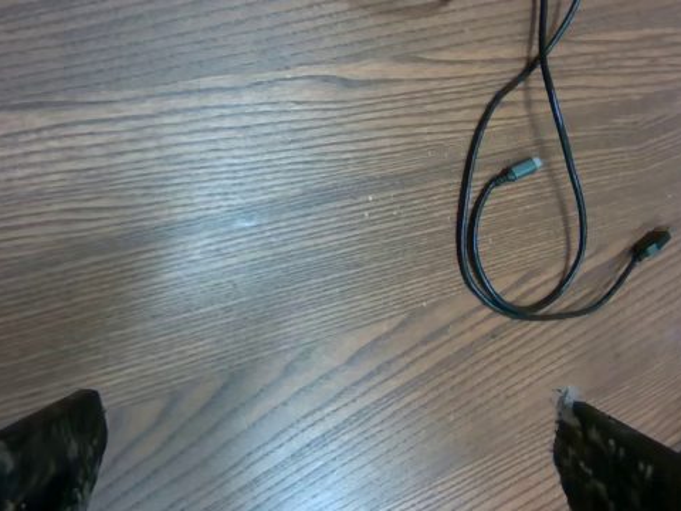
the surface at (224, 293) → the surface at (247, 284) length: 0.5in
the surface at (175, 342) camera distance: 10.0in
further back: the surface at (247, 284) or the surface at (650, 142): the surface at (650, 142)
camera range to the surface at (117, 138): 9.5in
